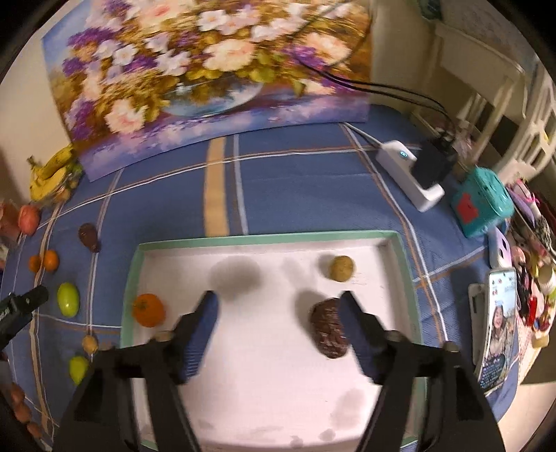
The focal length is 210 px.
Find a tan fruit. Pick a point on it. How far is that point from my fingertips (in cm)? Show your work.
Where the fingertips would meet: at (278, 297), depth: about 12.9 cm
Tan fruit: at (342, 267), depth: about 19.6 cm
Ahead = object depth - fingertip depth = 19.6 - 12.9 = 6.7 cm
Right of the fingertips: about 6.1 cm
Down from the fingertips: about -0.9 cm
Distance = sqrt(ahead^2 + right^2 + down^2) = sqrt(6.7^2 + 6.1^2 + (-0.9)^2) = 9.1 cm
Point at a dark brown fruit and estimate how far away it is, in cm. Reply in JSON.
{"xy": [328, 329], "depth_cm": 16.4}
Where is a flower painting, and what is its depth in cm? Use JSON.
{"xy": [208, 70], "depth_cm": 23.8}
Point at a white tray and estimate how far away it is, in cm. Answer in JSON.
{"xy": [263, 238], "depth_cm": 21.1}
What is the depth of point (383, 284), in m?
0.207
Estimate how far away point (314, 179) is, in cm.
27.4
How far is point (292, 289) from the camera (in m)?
0.210
